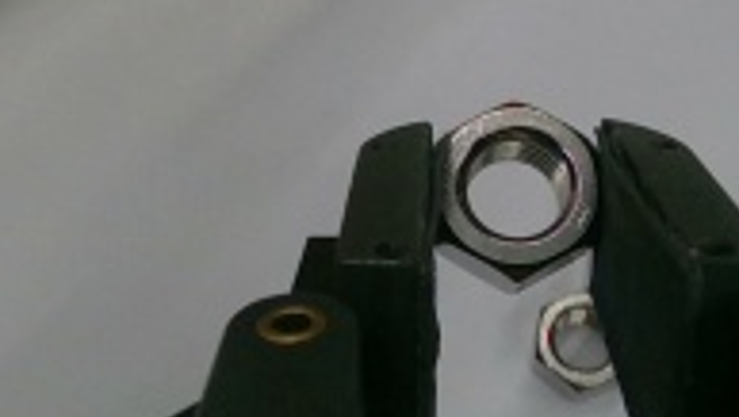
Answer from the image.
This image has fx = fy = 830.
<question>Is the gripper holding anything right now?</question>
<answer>Yes, it appears to be gripping the larger metal hex nut between its two jaws.</answer>
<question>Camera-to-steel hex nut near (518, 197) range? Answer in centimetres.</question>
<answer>~20.9 centimeters</answer>
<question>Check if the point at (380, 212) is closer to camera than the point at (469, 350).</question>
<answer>Yes</answer>
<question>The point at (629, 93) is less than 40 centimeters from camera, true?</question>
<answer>Yes</answer>
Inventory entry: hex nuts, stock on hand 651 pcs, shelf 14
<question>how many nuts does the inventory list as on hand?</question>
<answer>651 pcs</answer>
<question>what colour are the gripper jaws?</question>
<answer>Black or very dark grey</answer>
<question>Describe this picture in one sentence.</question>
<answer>A dark two-jaw gripper has a metal hex nut between its jaws, with a smaller nut lying below on a plain pale grey surface.</answer>
